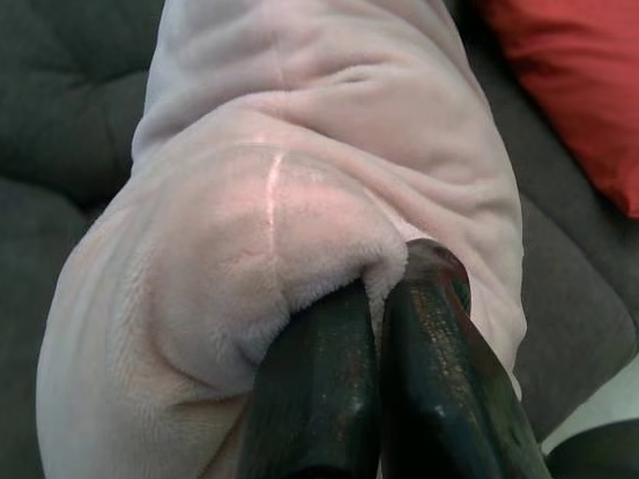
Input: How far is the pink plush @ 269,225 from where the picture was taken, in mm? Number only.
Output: 66
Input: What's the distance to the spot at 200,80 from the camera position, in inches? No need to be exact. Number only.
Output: 6
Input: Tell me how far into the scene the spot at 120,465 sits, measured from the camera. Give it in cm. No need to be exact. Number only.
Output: 8
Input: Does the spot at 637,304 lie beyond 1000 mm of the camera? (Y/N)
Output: N
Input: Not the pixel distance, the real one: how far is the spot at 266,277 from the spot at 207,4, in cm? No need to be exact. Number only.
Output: 14
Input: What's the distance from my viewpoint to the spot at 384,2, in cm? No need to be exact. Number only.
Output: 16
